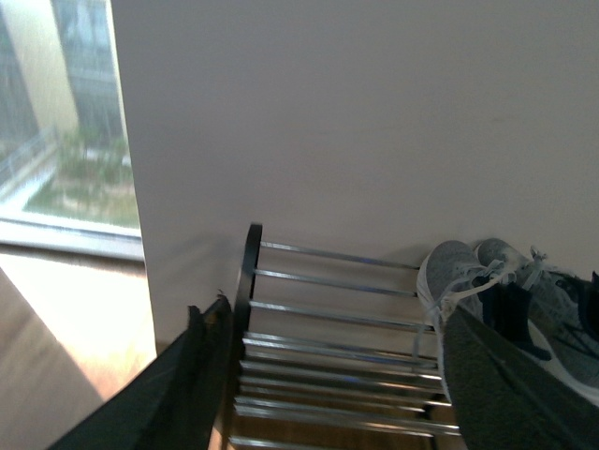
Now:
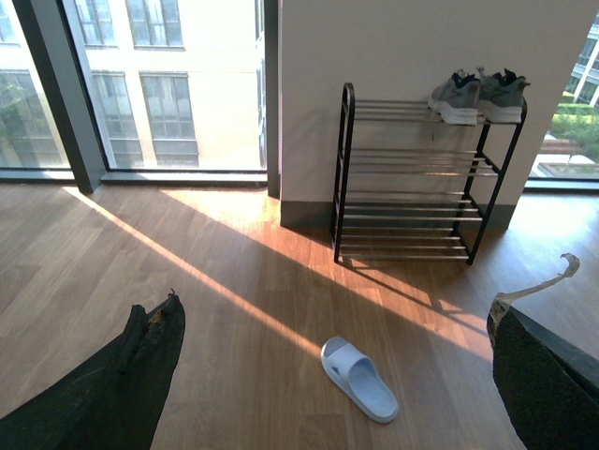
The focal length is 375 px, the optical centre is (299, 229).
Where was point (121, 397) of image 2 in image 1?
on the gripper
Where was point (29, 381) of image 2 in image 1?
out of view
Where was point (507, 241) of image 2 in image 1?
hidden
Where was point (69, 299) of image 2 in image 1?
out of view
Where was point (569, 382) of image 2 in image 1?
on the gripper
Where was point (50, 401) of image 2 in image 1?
on the gripper
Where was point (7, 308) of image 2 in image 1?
out of view
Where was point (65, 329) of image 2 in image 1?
out of view
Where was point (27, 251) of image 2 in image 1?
out of view
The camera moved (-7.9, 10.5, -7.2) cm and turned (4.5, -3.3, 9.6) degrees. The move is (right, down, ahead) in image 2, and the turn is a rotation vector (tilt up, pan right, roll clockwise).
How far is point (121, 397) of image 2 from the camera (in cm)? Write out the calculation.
Same point in image 1: it moves with the camera, so can't triangulate
Depth by eye ≈ 7.1 cm
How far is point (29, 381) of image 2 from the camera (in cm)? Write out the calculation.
Same point in image 1: out of view, so can't triangulate
Depth by eye ≈ 83.0 cm
